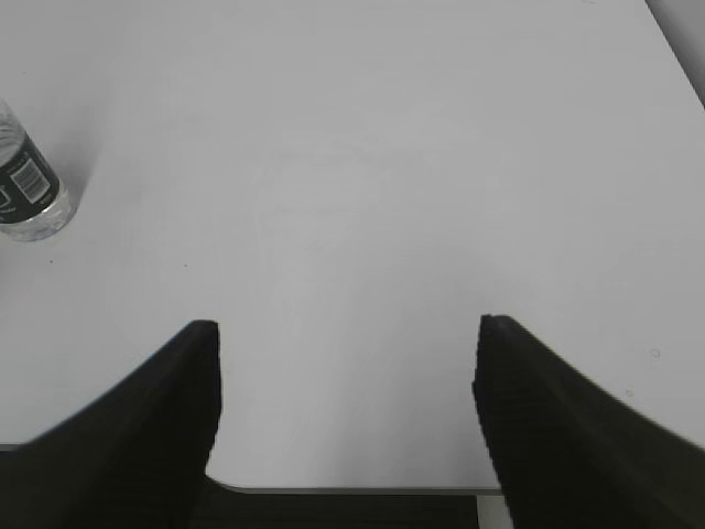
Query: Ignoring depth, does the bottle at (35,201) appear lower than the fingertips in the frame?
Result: No.
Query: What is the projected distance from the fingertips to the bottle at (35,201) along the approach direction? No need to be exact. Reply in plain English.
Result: The forward distance from the fingertips along the gripper's pointing direction to the bottle at (35,201) is 0.28 metres.
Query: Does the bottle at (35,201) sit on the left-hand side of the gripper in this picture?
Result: Yes
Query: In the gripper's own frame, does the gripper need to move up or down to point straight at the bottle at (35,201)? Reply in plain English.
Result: For pointing at the bottle at (35,201), the required vertical shift in the end effector's frame is down.
